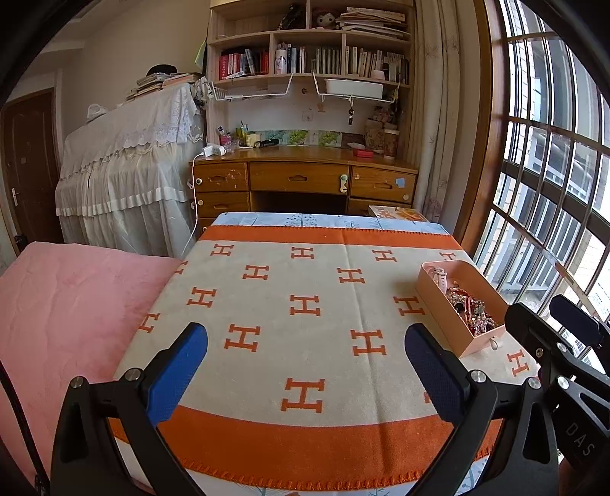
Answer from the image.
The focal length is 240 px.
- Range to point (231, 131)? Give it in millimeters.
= 1402
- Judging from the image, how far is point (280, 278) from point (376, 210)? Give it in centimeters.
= 66.7
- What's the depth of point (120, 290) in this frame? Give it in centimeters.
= 53.7
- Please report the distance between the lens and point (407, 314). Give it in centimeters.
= 34.1
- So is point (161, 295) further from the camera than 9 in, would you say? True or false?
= true
